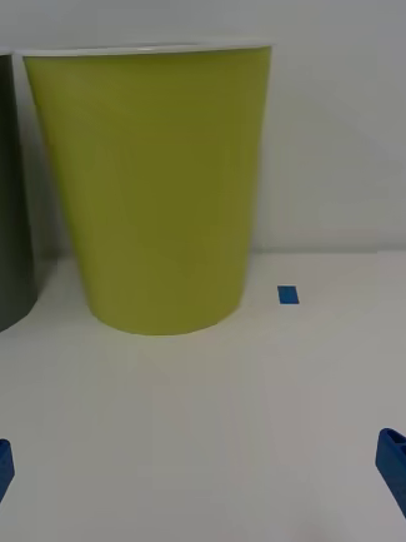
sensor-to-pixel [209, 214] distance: 39 cm
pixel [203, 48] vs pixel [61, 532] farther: pixel [203, 48]
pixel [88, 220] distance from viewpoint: 40 cm
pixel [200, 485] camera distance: 29 cm
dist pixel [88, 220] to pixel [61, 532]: 23 cm
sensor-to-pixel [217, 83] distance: 34 cm
